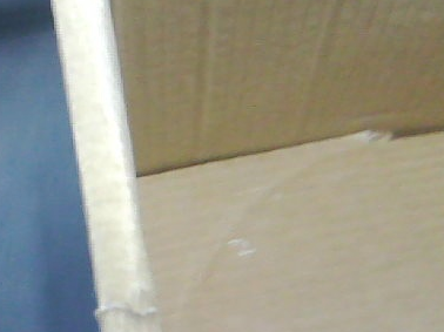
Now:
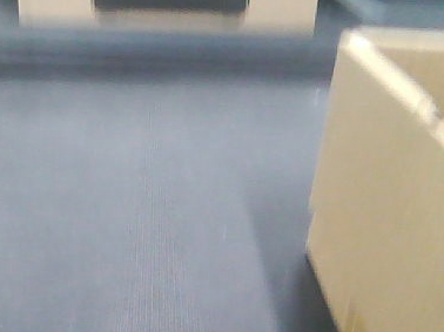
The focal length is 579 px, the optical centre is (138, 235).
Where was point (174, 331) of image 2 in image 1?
out of view
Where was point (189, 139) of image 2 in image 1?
[57, 140]
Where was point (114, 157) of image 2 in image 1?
out of view
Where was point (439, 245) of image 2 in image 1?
out of view
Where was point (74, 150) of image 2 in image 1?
out of view
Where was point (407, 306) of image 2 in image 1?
out of view
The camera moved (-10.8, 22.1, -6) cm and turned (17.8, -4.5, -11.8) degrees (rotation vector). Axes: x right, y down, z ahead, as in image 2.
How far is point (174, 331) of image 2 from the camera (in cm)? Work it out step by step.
Same point in image 1: out of view, so can't triangulate
Depth ≈ 46.2 cm
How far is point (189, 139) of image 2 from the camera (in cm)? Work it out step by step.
Same point in image 1: (57, 140)
Lens distortion: small
With the camera's turn undone = (57, 140) rotated by (-17.8, 4.5, 11.8) degrees = (106, 310)
Parallax in y = 310 - 139 = 171 px
Pixels from centre = 310 - 235 = 75 px
Depth = (focal length × move down - pixels from centre × move ahead) / parallax = (579 × 22.1 - 75 × (-6)) / 171 = (12795.9 - (-450)) / 171 = 13245.9 / 171 = 77.5 cm
